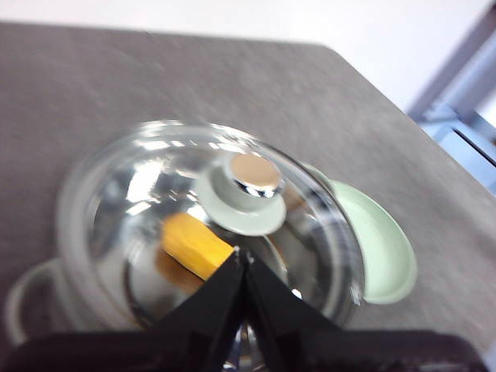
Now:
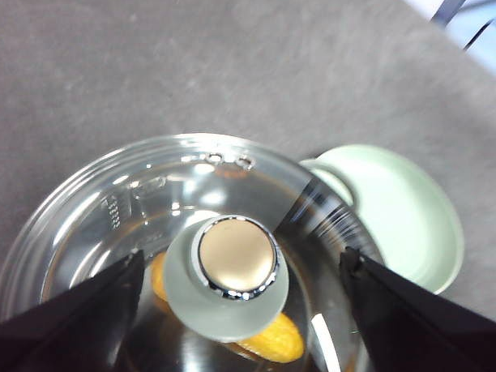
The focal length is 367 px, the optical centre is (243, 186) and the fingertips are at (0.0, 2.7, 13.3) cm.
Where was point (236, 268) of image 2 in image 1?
[253, 178]
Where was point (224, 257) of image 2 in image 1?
[246, 172]
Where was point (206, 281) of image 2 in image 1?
[234, 181]
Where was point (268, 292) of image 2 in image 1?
[267, 211]
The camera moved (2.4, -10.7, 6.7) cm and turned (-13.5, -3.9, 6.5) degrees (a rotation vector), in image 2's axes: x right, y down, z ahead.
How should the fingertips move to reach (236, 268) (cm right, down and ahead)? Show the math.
In image 1: (253, 178)
Lens distortion: small
Corrected for the turn = (253, 178) rotated by (13.5, 3.9, -6.5) degrees = (273, 87)
Parallax in y = 87 − 268 = -181 px
Pixels from centre = 87 − 186 = -99 px
Depth = (focal length × move down − pixels from centre × move ahead) ÷ parallax = (367 × (-10.7) − (-99) × 6.7) ÷ (-181) = (-3926.9 − (-663.3)) ÷ (-181) = -3263.6 ÷ (-181) = 18.0 cm
Right of the camera = (x − centre x) × depth ÷ focal length = (236 − 243) × 18.0 ÷ 367 = -0.3 cm
Down from the camera = (y − centre y) × depth ÷ focal length = (268 − 186) × 18.0 ÷ 367 = 4.0 cm
Offset = (right, down, depth) − fingertips = (-0.3, 4.0, 18.0) − (0.0, 2.7, 13.3) = (-0.3, 1.3, 4.7) cm
Between the fingers? no
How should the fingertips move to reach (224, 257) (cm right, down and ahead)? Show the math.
In image 1: (246, 172)
Lens distortion: small
Corrected for the turn = (246, 172) rotated by (13.5, 3.9, -6.5) degrees = (265, 81)
Parallax in y = 81 − 257 = -176 px
Pixels from centre = 81 − 186 = -105 px
Depth = (focal length × move down − pixels from centre × move ahead) ÷ parallax = (367 × (-10.7) − (-105) × 6.7) ÷ (-176) = (-3926.9 − (-703.5)) ÷ (-176) = -3223.4 ÷ (-176) = 18.3 cm
Right of the camera = (x − centre x) × depth ÷ focal length = (224 − 243) × 18.3 ÷ 367 = -0.9 cm
Down from the camera = (y − centre y) × depth ÷ focal length = (257 − 186) × 18.3 ÷ 367 = 3.5 cm
Offset = (right, down, depth) − fingertips = (-0.9, 3.5, 18.3) − (0.0, 2.7, 13.3) = (-0.9, 0.8, 5.0) cm
Between the fingers? no
